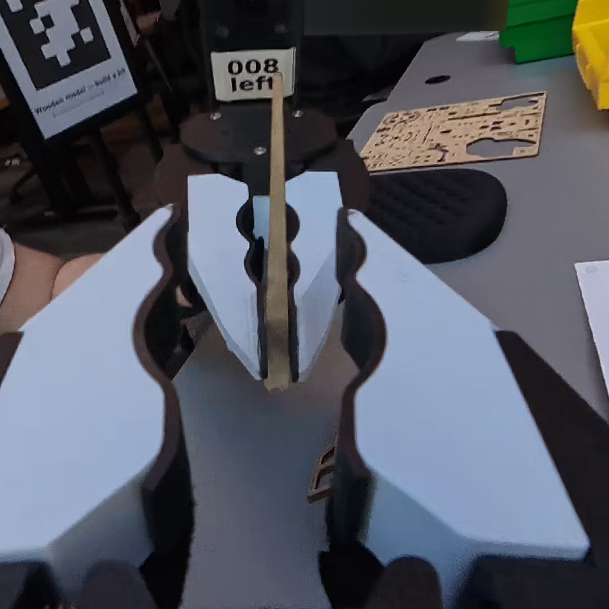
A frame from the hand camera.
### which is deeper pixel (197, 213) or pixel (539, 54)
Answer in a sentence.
Pixel (539, 54), it's more distant.

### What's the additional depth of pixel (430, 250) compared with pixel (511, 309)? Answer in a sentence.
It's 5.6 cm deeper.

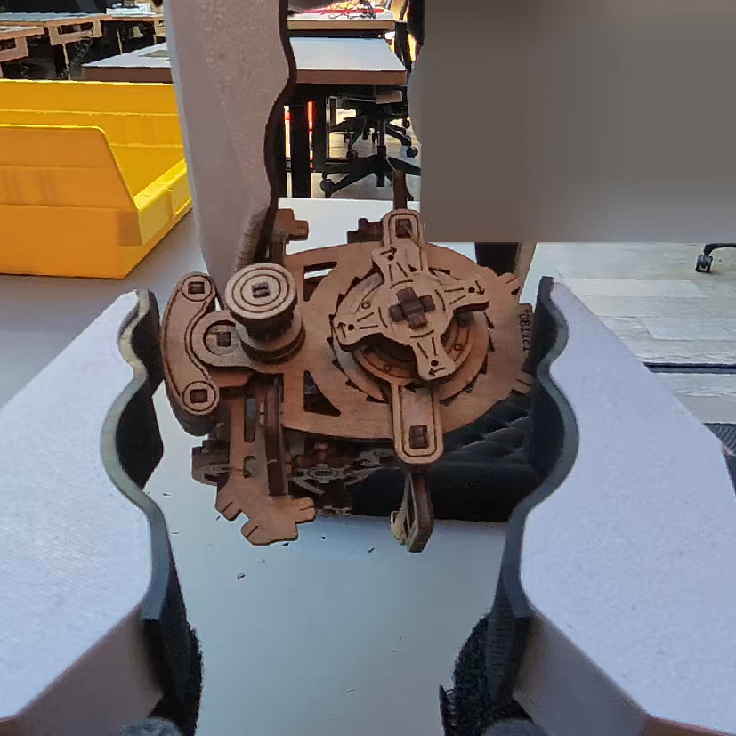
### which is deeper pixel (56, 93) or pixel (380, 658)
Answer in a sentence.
Pixel (56, 93), it's more distant.

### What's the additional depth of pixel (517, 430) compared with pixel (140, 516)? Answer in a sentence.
It's 21.4 cm deeper.

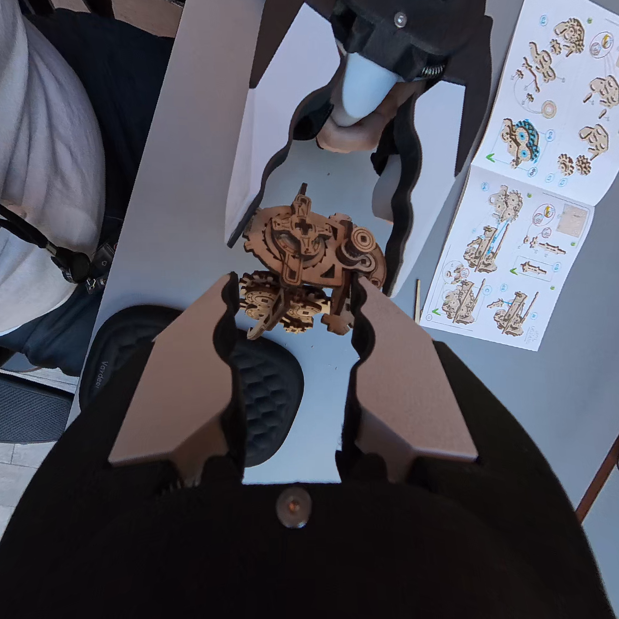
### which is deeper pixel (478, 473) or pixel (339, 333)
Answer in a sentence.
Pixel (339, 333), it's more distant.

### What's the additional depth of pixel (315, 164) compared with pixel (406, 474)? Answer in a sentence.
It's 18.1 cm deeper.

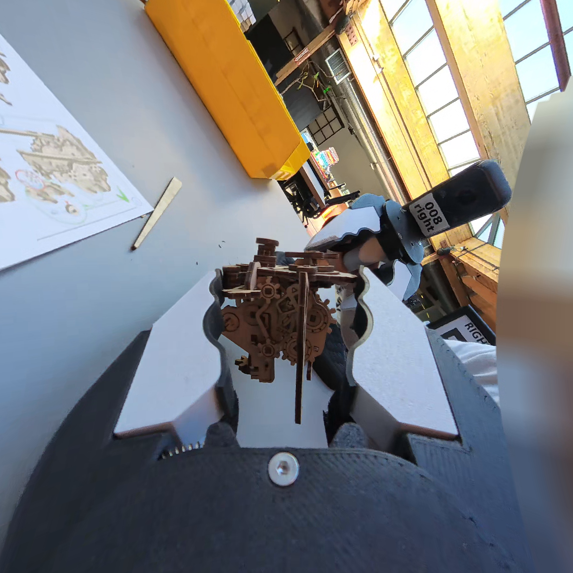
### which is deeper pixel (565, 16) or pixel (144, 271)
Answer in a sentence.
Pixel (565, 16), it's more distant.

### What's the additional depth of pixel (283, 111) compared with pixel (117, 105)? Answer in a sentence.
It's 17.7 cm deeper.

